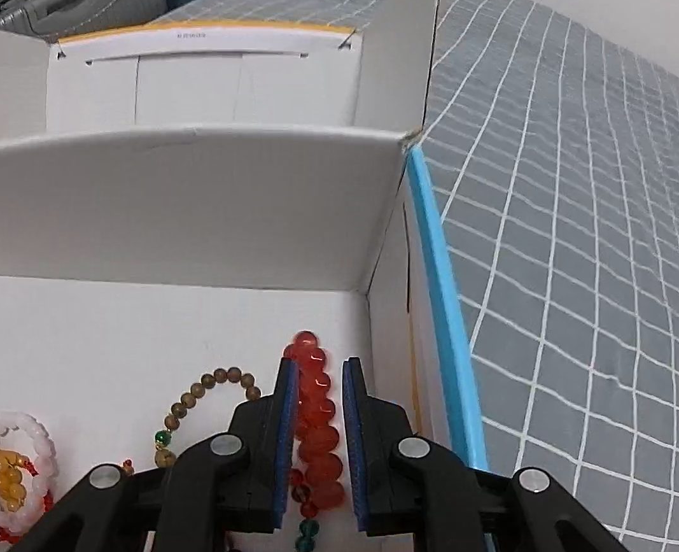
(1) please estimate depth for the surface at 480,510
Solution: 6.5 centimeters
(2) Can you estimate how far the surface at 50,299 is from the surface at 480,510?
Solution: 27.7 centimeters
(3) I want to know how far the surface at 632,102 is from the camera.
Solution: 55.6 centimeters
(4) How far off is the surface at 533,314 from the surface at 118,326?
Solution: 28.0 centimeters
(5) The surface at 50,299 is how far from the camera?
Solution: 21.8 centimeters
